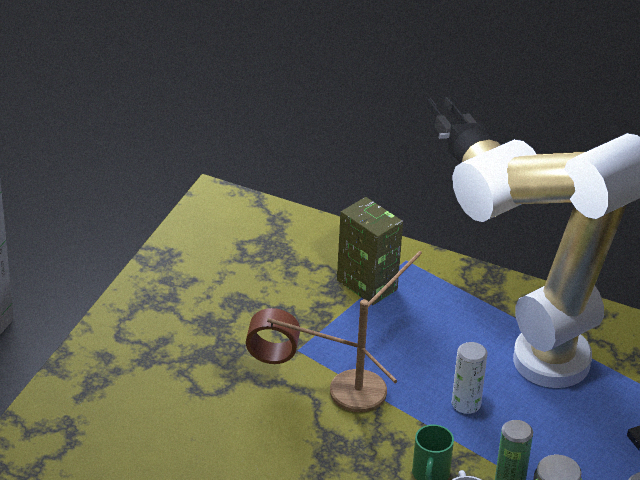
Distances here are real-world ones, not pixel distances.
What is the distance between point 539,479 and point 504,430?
9.9 cm

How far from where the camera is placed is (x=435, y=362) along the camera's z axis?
11.232 feet

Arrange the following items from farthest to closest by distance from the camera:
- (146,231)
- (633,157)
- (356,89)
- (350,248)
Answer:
(356,89), (146,231), (350,248), (633,157)

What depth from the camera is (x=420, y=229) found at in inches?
186.13

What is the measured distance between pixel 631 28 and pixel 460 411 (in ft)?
8.019

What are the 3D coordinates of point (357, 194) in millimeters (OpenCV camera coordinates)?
(97, -118, 4829)

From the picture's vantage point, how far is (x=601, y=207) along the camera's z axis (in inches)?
119.75

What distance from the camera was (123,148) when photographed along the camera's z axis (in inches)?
194.68

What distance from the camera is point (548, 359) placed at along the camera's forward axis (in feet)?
11.078

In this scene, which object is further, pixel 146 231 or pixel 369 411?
pixel 146 231

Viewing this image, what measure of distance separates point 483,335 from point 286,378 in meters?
0.390

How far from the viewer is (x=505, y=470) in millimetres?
3143

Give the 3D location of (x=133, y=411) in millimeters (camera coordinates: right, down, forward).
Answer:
(-331, 305, 3300)

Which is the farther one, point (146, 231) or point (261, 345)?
point (146, 231)

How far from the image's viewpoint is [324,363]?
341.1cm

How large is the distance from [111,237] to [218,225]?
3.305 feet

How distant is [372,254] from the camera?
346.5cm
